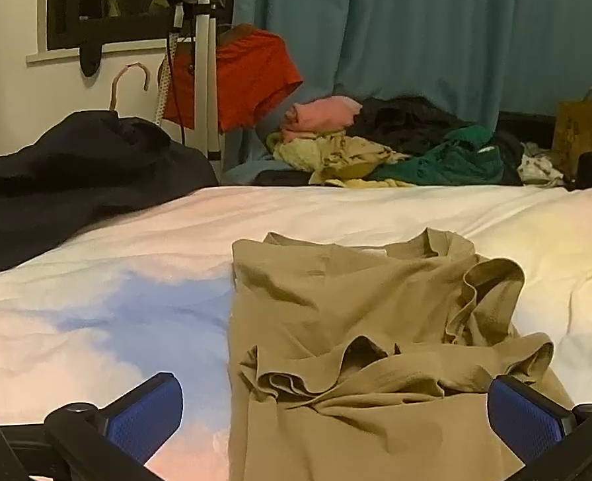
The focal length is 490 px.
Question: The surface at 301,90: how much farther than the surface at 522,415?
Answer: 1.42 meters.

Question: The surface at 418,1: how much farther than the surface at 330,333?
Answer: 1.13 meters.

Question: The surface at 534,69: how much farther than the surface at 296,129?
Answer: 0.24 meters.

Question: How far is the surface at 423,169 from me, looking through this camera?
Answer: 1.29 meters.

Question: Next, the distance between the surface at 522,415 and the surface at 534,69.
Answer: 1.93 meters.

